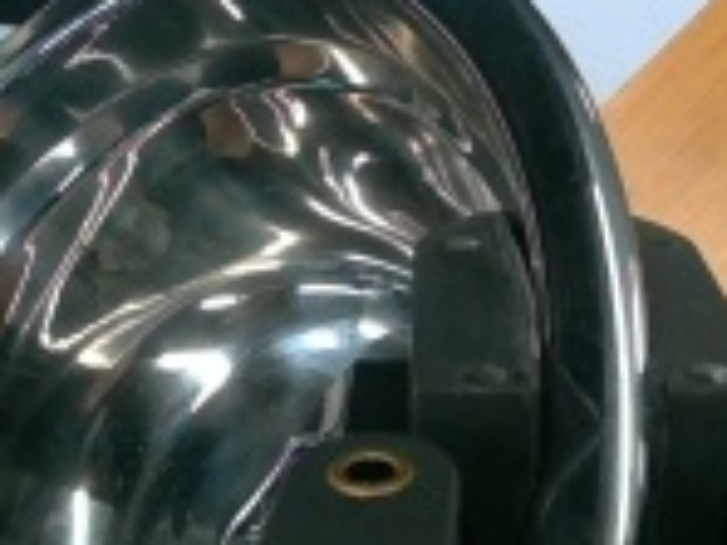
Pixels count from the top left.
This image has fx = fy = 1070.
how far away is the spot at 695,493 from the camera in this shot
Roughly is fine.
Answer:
76 mm
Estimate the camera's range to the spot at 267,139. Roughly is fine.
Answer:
172 mm
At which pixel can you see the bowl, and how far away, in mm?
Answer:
135,316, 182 mm
